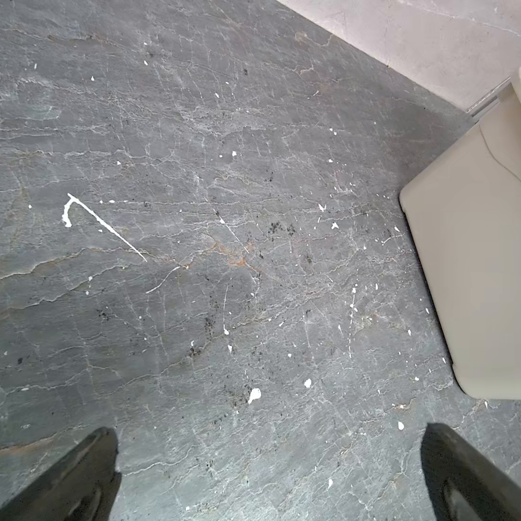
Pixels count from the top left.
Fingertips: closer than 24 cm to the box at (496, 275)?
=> no
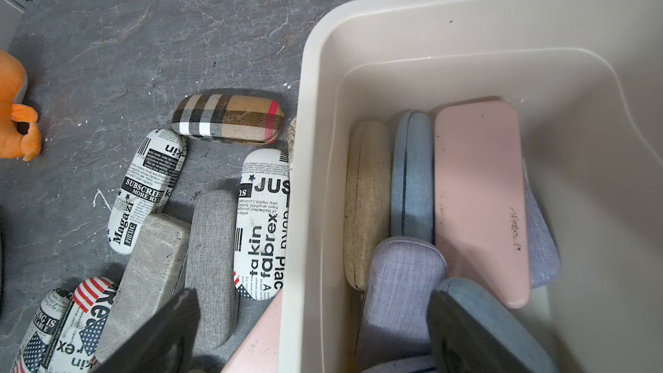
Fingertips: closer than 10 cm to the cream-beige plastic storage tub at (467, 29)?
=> no
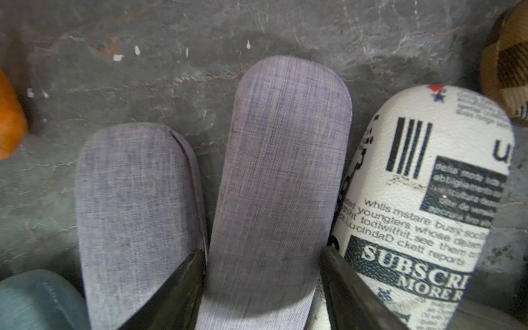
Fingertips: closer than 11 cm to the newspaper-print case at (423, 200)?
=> yes
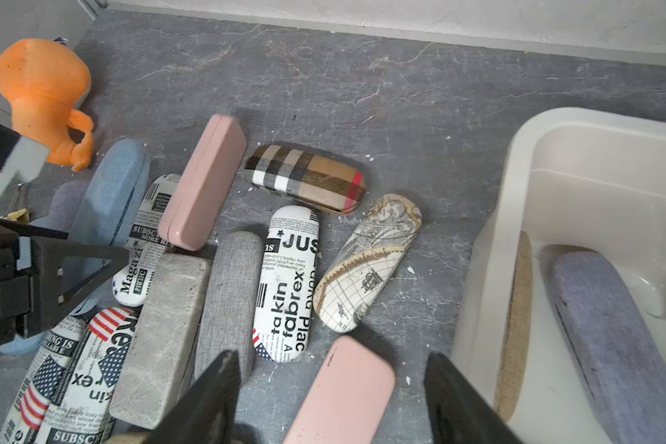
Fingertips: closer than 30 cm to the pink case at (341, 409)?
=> yes
